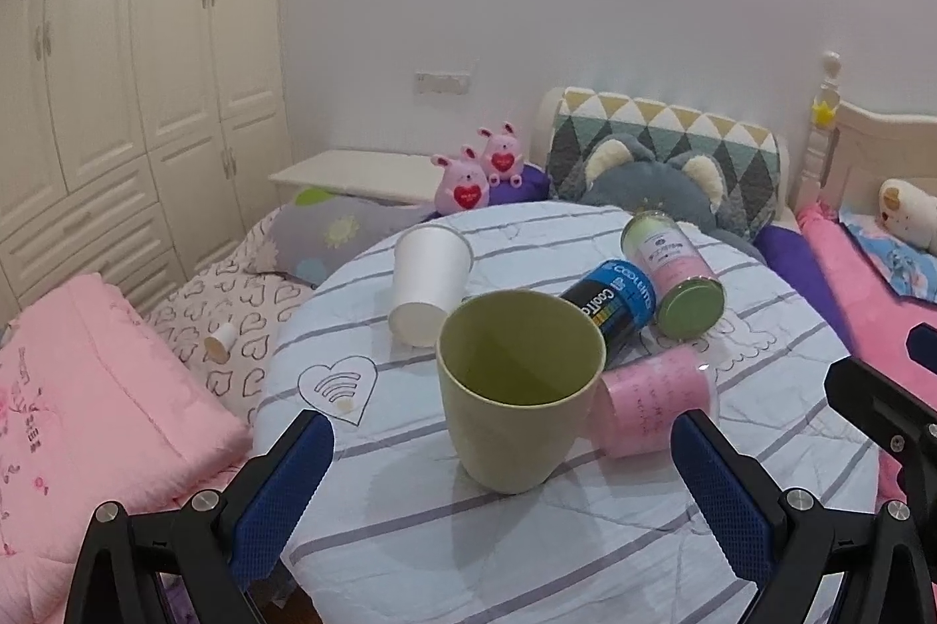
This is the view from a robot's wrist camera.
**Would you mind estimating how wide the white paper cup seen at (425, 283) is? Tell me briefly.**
I'd estimate 0.060m.

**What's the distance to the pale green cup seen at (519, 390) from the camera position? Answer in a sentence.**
The camera is 0.242m from the pale green cup seen at (519, 390).

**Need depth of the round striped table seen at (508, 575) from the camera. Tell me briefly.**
I'd estimate 0.175m.

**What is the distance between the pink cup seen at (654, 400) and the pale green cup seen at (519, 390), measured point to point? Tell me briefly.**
0.080m or so.

